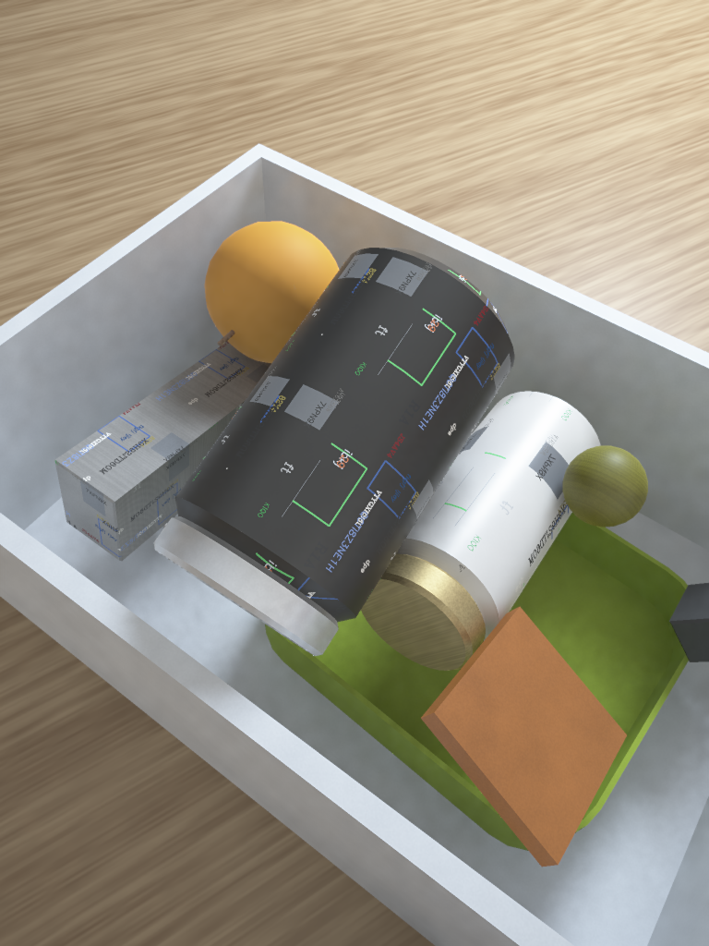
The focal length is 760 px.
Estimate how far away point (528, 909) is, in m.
0.33
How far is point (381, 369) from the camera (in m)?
0.27
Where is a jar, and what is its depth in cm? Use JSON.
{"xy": [342, 443], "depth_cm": 26.2}
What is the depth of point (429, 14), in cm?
78.6
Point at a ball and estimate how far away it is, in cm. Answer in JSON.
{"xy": [605, 486], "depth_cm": 31.7}
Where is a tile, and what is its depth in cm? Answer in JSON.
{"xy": [527, 734], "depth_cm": 28.2}
